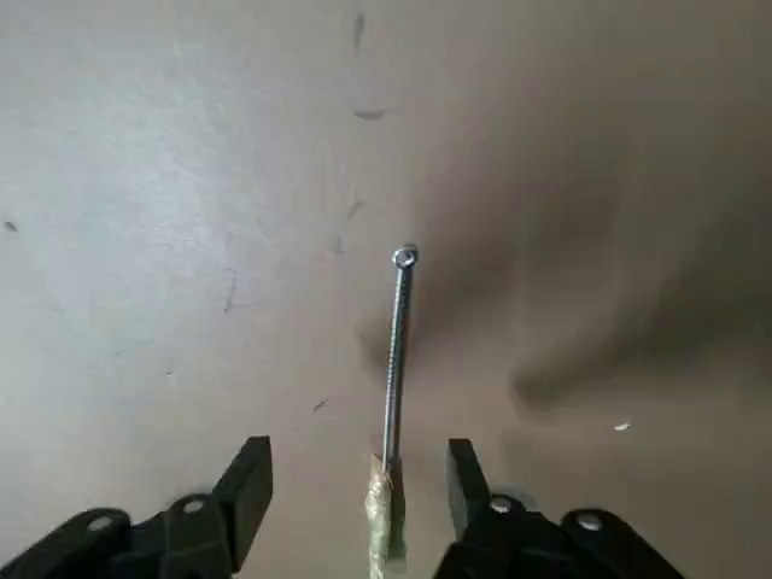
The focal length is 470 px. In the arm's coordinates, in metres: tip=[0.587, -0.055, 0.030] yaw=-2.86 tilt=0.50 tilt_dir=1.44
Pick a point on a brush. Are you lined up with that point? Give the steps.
Brush: at (397, 363)
Where the gripper would land: (381, 395)
Gap right in the picture ≈ 0.007 m
Gap up in the picture ≈ 0.018 m
Picture right, in the arm's axes = (cos(yaw), sin(yaw)) = (cos(-2.86), sin(-2.86)) = (-0.961, -0.278)
Picture up, in the arm's axes = (-sin(yaw), cos(yaw)) = (0.278, -0.961)
Move = gap right × picture right + gap up × picture up = 0.007 × (-0.961, -0.278) + 0.018 × (0.278, -0.961) = (-0.002, -0.019) m
Goal = tip + move = (0.587, -0.055) + (-0.002, -0.019) = (0.585, -0.074) m
Distance to move = √((-0.002)² + (-0.019)²) = 0.019 m
Lined up (within 0.02 m)? 0.019 < 0.02, so yes
